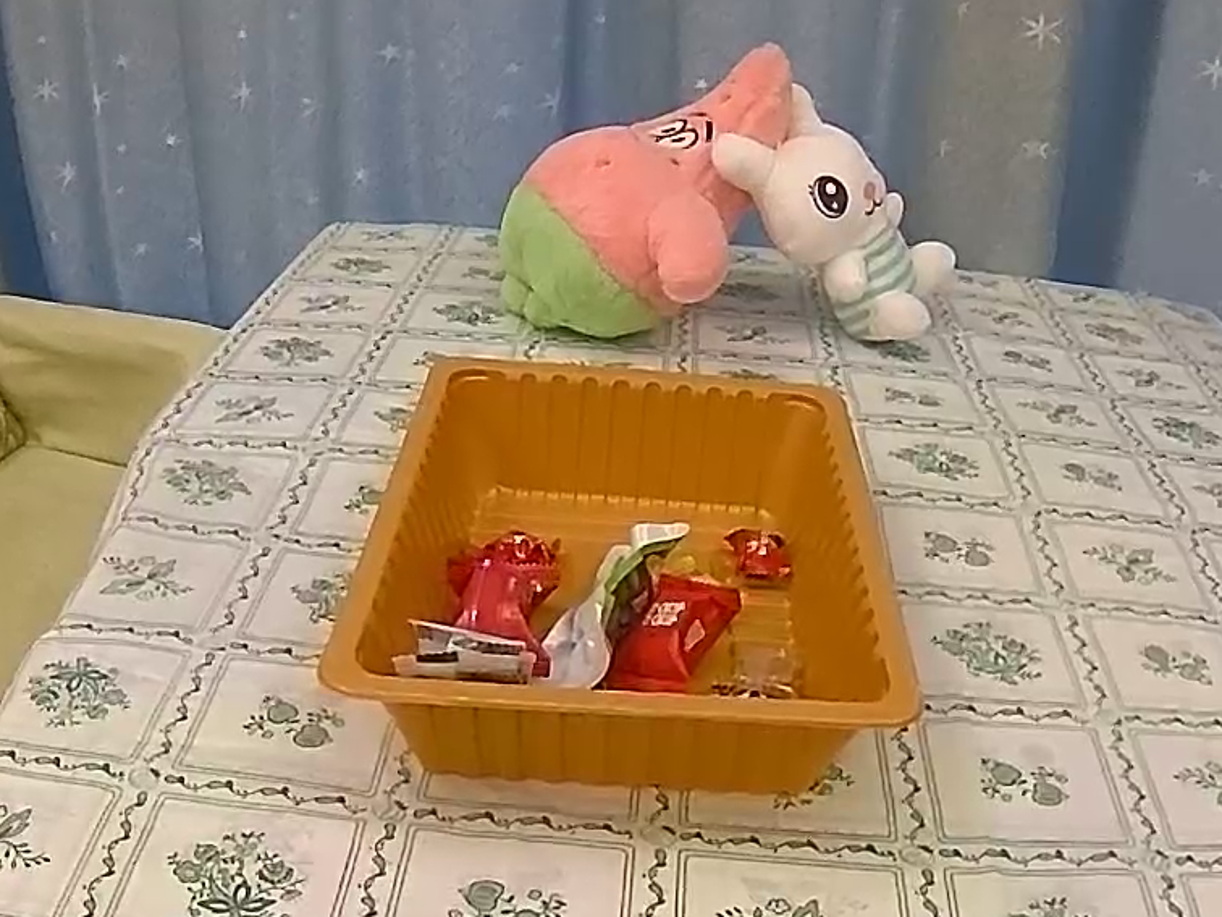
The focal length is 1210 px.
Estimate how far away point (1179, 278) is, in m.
1.026
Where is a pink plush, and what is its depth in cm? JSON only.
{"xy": [626, 217], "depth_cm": 74.3}
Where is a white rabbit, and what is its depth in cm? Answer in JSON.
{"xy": [844, 217], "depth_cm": 77.6}
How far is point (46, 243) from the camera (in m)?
1.385
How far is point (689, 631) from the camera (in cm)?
51.8
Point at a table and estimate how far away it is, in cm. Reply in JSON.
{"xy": [1141, 752], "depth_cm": 50.3}
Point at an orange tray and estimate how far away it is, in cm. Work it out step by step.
Pixel: (616, 735)
Edges: (359, 562), (894, 594)
Apparent size = sqrt((894 - 359)^2 + (594 - 562)^2) = 536 px
Real size: about 21.6 cm
Depth = focal length * real size / apparent size = 1210 * 21.6 / 536 = 48.8 cm
